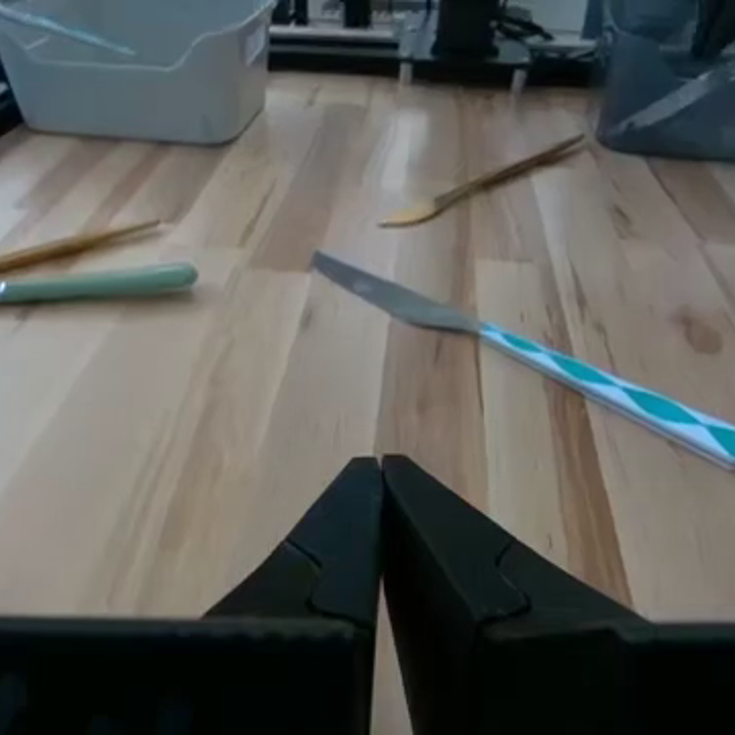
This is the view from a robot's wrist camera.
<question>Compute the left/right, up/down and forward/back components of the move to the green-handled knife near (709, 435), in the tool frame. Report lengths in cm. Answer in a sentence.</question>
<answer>The fingertips will meet the green-handled knife near (709, 435) after a gripper-frame move of 13.9 cm right, 5.5 cm down and 13.7 cm forward.</answer>
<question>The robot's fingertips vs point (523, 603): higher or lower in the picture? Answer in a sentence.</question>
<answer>In the picture, the robot's fingertips appear higher than point (523, 603).</answer>
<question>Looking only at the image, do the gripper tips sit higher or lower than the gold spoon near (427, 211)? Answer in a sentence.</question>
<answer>In the image, the gripper tips appear lower than the gold spoon near (427, 211).</answer>
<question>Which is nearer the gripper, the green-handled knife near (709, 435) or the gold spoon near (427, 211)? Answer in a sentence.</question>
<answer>When the gold spoon near (427, 211) and the green-handled knife near (709, 435) are compared by distance to the fingertips, the closer is the green-handled knife.</answer>
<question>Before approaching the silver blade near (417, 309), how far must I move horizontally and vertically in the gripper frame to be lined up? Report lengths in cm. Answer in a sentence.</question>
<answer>The in-plane displacement from the gripper axis to the silver blade near (417, 309) amounts to 3.7 cm right and 3.0 cm down.</answer>
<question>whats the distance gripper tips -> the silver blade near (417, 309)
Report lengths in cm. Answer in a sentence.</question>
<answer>Distance from the claw tips to the silver blade near (417, 309) is estimated at 23.9 cm.</answer>
